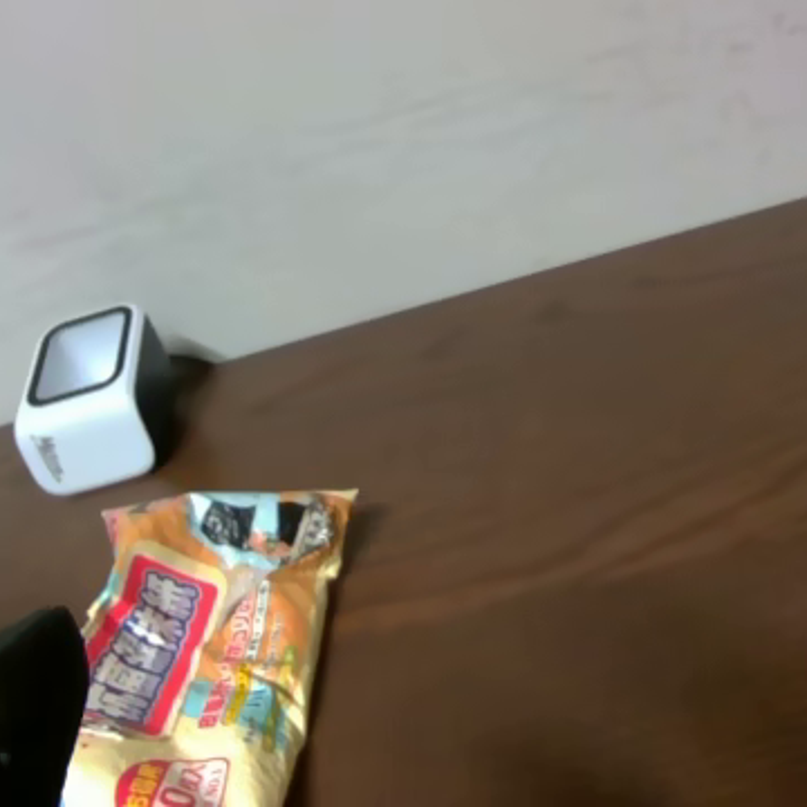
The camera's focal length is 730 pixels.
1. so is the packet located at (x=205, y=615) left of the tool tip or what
Yep.
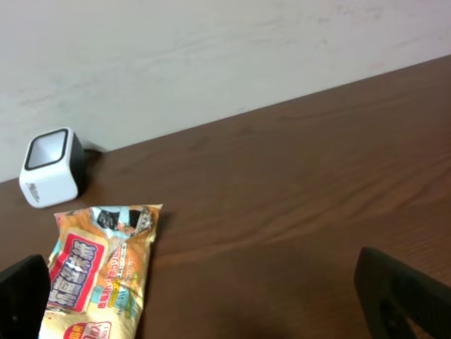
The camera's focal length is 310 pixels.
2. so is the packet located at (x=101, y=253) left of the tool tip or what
Yep.
